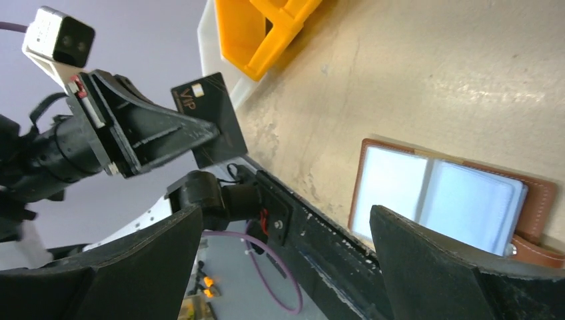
### is the black credit card left of the jaws
yes

### How far must the end effector move forward until its tips are level with the black credit card?
~156 millimeters

